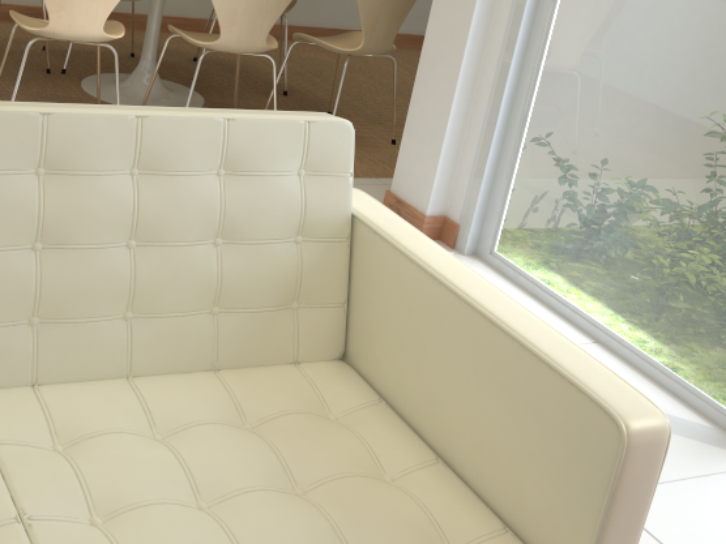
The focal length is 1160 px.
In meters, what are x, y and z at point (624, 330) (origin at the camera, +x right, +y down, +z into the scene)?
(0.84, 0.18, 3.89)

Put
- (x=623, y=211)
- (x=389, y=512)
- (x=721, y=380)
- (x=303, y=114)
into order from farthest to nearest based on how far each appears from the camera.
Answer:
(x=623, y=211), (x=721, y=380), (x=303, y=114), (x=389, y=512)

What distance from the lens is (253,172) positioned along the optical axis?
88.7 inches

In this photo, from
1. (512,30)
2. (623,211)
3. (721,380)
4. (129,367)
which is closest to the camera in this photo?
(129,367)

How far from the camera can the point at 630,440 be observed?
182cm

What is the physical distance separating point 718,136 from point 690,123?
11 centimetres

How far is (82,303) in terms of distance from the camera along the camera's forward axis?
82.6 inches

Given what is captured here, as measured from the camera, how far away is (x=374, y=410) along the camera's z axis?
2.29m

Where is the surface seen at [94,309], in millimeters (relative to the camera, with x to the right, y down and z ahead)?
(-492, 71, 2114)

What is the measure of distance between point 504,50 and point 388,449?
234cm

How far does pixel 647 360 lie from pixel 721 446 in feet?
1.36

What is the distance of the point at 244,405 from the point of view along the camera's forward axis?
2.20 meters

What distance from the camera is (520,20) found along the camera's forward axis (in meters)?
4.10

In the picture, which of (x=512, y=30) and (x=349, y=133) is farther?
(x=512, y=30)

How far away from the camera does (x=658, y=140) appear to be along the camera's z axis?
146 inches

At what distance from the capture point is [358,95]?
643cm

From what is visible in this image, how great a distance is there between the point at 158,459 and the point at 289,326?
48cm

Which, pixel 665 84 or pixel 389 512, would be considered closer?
pixel 389 512

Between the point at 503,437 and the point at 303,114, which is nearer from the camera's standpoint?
the point at 503,437

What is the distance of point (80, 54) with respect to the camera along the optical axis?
604 centimetres

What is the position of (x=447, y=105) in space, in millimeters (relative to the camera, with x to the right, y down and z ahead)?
(315, -624, 4327)

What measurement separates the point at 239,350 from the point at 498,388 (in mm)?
534

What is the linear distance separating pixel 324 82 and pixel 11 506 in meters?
5.00
